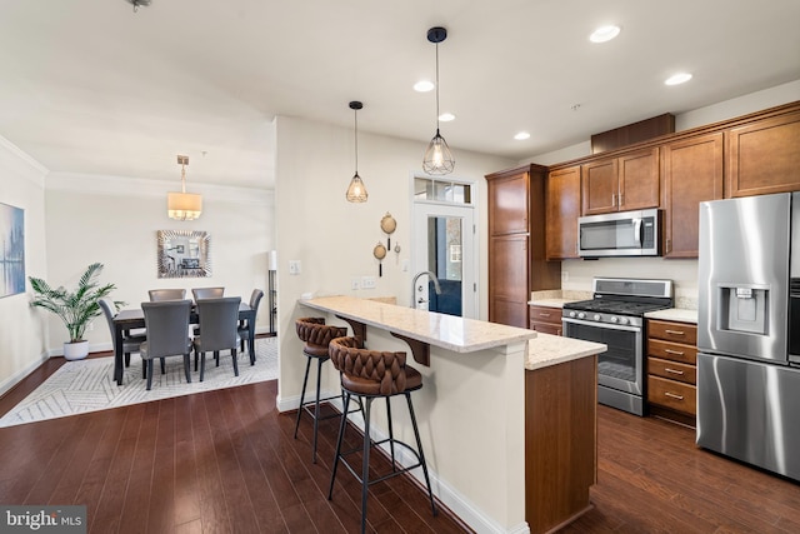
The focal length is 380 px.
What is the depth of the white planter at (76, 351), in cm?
520.3
